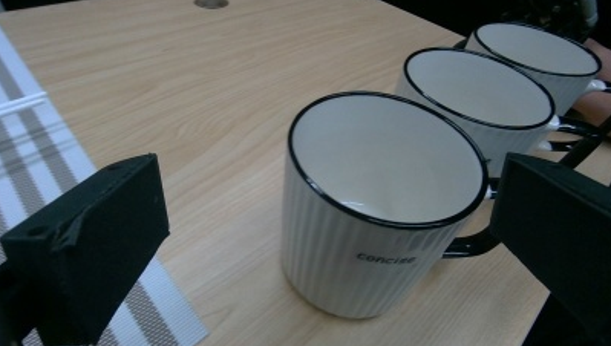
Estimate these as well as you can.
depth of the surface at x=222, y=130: 289 mm.
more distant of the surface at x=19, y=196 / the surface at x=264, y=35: The surface at x=264, y=35.
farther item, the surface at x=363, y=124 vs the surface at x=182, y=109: The surface at x=182, y=109.
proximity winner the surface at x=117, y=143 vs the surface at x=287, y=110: The surface at x=117, y=143.
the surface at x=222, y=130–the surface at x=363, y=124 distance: 148 mm.
